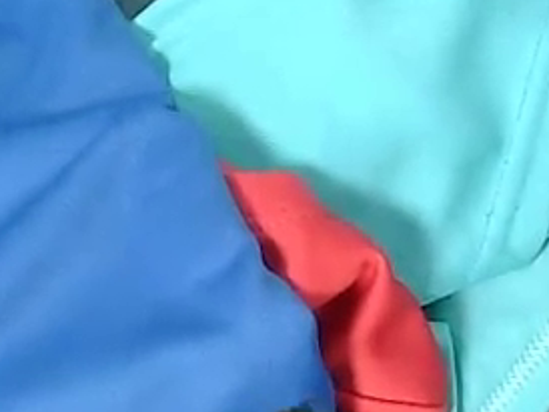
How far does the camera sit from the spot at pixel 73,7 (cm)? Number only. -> 24.9
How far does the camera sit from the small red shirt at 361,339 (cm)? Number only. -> 21.4
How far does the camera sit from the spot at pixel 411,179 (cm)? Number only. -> 23.5
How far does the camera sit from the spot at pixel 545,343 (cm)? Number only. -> 23.4
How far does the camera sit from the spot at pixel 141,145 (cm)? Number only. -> 22.6
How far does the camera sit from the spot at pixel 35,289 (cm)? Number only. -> 21.7
